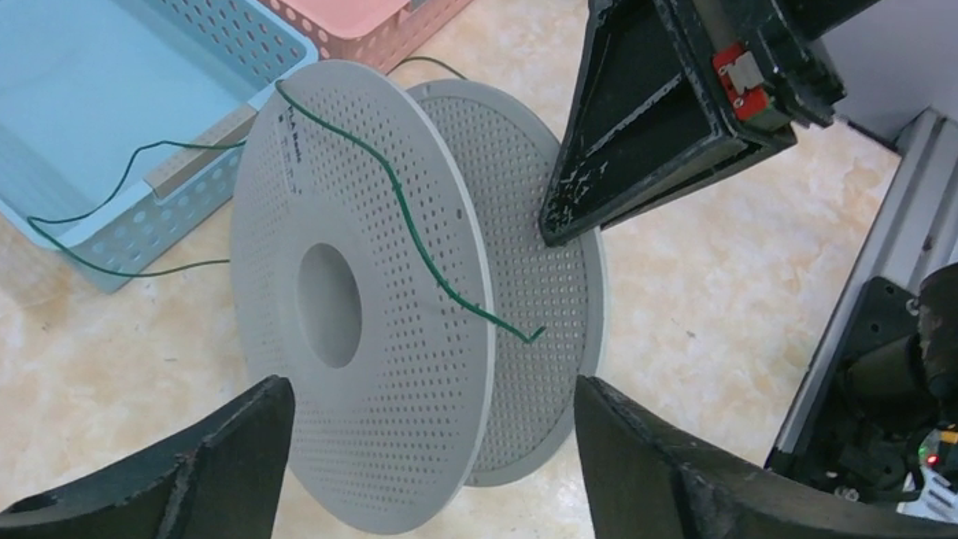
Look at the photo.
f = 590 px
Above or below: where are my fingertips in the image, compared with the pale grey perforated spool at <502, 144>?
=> The fingertips appear below the pale grey perforated spool at <502, 144> in the image.
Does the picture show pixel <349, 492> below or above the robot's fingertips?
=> In the picture, pixel <349, 492> is below the robot's fingertips.
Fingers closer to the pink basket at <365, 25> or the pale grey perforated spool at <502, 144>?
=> The closer one is the pale grey perforated spool.
